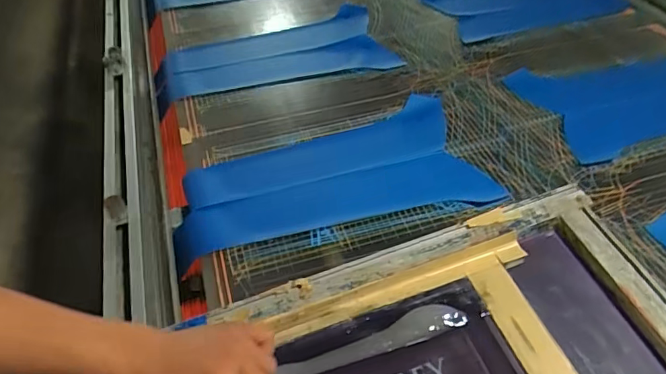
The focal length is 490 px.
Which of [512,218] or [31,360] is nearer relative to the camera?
[31,360]

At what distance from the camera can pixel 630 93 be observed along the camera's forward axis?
825 mm

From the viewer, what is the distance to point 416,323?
0.548 meters

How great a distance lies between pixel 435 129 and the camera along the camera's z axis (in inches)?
31.47

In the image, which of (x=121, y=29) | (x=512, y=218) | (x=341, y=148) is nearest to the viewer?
(x=512, y=218)

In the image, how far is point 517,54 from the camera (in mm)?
916

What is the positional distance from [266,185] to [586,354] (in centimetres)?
46.5

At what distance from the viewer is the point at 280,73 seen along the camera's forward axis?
933 millimetres

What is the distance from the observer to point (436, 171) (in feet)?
2.447

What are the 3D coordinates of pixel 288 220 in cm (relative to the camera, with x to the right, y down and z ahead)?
(-6.3, 4.9, 70.5)

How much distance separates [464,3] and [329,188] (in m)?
0.601

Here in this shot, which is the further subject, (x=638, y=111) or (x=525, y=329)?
(x=638, y=111)

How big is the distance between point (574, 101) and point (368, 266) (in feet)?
1.647

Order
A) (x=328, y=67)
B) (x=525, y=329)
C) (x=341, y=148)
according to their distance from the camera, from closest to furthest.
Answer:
(x=525, y=329) < (x=341, y=148) < (x=328, y=67)

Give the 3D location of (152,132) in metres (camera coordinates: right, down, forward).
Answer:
(-0.350, -0.106, 0.951)

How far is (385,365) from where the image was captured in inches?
20.67

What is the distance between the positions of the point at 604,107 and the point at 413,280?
0.491 metres

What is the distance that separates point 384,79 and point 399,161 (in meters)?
0.204

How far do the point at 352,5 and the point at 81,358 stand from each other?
860 mm

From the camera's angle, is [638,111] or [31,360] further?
[638,111]

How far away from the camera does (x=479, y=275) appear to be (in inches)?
22.82

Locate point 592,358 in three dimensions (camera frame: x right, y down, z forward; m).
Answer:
(0.264, 0.175, 0.500)

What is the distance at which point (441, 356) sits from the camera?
52.7cm
